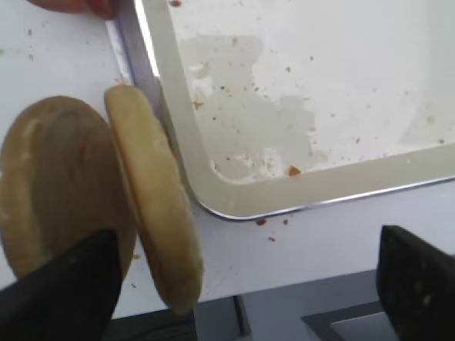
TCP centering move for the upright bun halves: Left: 1.1 in; up: 0.8 in.
